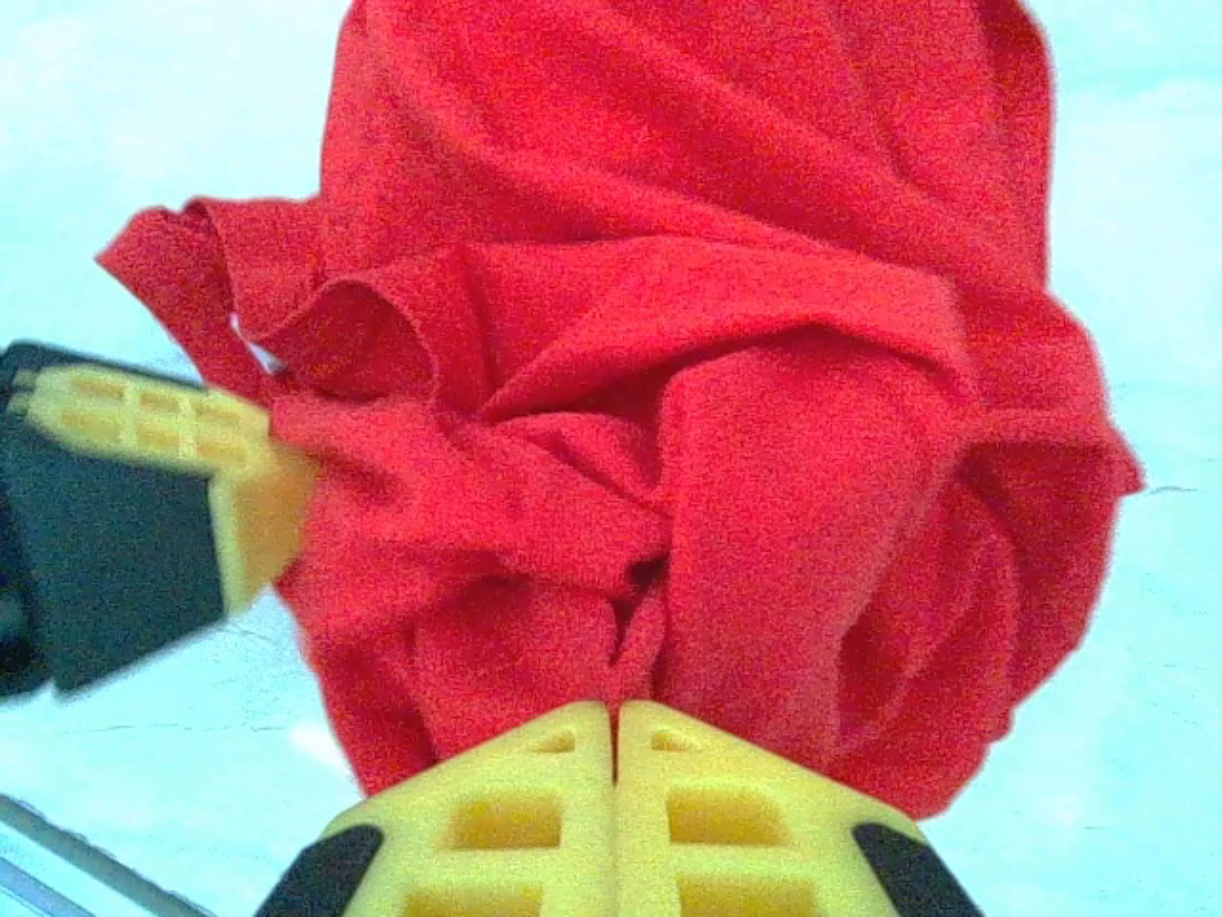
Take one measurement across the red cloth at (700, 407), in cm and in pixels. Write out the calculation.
Actual size ≈ 21.3 cm
Endpoints: (272, 407), (1106, 407)
Size in the image = 1106 − 272 = 834 px
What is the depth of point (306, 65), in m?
0.32
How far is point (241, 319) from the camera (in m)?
0.25
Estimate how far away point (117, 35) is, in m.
0.35
